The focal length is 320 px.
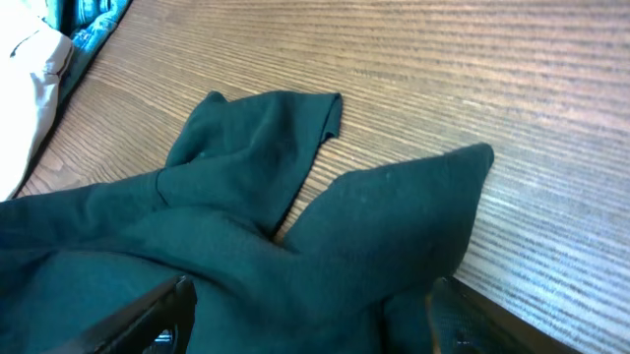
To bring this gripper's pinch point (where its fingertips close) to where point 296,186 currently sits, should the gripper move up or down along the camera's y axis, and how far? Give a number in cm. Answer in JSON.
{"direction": "up", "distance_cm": 2.8}

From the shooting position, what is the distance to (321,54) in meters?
0.225

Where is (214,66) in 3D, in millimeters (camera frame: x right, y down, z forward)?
(-82, -92, 267)

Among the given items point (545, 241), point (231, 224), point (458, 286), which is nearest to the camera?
point (458, 286)

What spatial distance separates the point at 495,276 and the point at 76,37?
0.454 m

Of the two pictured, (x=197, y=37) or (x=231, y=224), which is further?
(x=197, y=37)

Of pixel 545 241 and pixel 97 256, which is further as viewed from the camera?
pixel 97 256

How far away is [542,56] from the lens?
16.4 cm

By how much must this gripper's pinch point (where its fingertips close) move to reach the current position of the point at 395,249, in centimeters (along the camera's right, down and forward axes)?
(3.8, -0.1, 5.0)

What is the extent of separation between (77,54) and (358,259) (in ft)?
1.259

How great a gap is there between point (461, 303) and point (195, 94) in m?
0.248

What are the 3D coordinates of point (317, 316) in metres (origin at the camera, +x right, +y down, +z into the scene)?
(0.002, 0.064, 0.144)

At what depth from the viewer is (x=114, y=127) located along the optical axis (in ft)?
0.960

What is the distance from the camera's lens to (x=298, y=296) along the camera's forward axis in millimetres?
148

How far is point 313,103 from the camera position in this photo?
0.662 ft

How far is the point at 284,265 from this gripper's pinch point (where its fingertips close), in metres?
0.061

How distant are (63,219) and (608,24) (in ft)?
1.129

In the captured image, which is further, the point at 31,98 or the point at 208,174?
the point at 31,98

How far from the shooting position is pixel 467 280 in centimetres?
14.2

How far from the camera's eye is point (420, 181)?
0.150 meters

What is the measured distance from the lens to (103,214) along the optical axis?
21.6cm

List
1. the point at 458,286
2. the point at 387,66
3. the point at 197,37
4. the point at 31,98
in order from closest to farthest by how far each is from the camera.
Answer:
1. the point at 458,286
2. the point at 387,66
3. the point at 197,37
4. the point at 31,98

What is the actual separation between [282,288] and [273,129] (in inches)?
3.65

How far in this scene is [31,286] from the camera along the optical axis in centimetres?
19.8

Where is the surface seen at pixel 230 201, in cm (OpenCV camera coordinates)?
(-4.7, 1.5, 18.6)

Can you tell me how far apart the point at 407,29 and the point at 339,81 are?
54 millimetres

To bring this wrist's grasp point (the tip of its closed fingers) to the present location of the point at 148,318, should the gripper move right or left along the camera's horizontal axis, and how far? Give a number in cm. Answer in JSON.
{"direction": "left", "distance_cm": 3.5}
